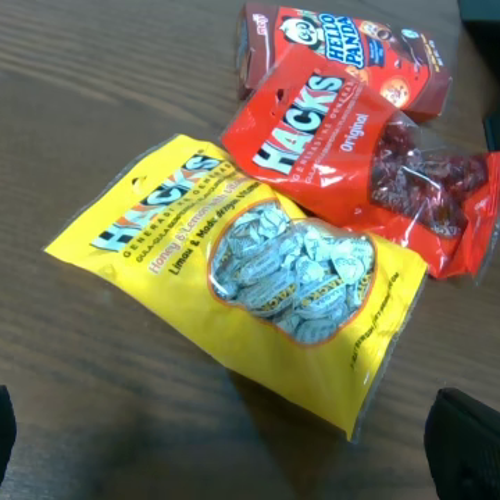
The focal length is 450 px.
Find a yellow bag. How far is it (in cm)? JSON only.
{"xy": [286, 292], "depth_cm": 18.8}
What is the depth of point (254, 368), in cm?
19.4
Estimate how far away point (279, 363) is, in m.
0.188
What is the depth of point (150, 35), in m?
0.344
